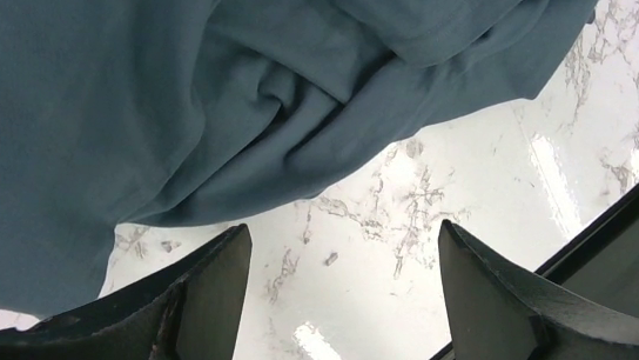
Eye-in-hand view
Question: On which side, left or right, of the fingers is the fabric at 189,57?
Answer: It's left for the fabric at 189,57.

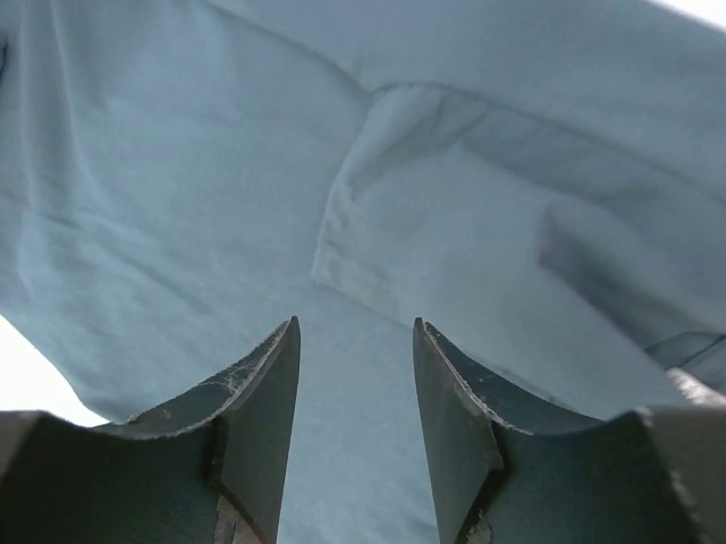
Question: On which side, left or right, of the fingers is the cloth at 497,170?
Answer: It's right for the cloth at 497,170.

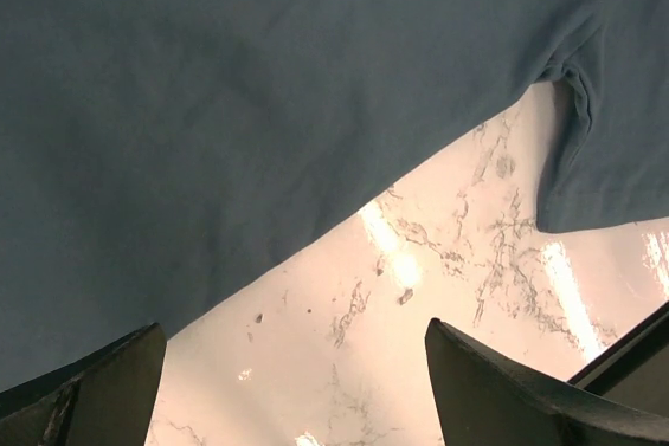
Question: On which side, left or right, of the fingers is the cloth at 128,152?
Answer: It's left for the cloth at 128,152.

